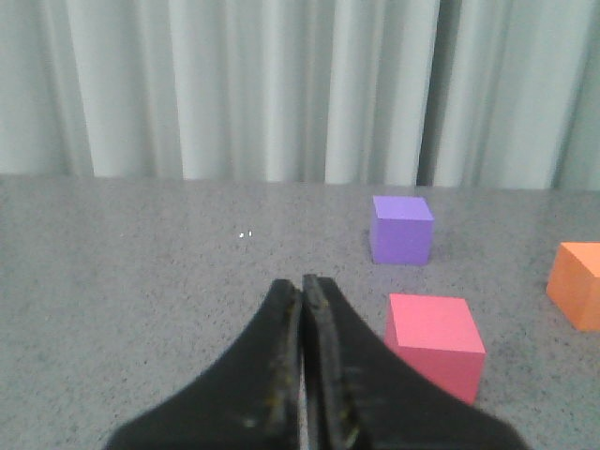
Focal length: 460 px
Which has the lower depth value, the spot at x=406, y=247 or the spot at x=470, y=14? The spot at x=406, y=247
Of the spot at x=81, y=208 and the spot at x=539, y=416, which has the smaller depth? The spot at x=539, y=416
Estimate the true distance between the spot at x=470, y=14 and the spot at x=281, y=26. Roughly 25.9 centimeters
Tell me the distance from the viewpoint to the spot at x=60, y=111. Roughly 74.5 centimeters
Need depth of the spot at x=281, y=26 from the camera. Roughly 65.3 centimeters
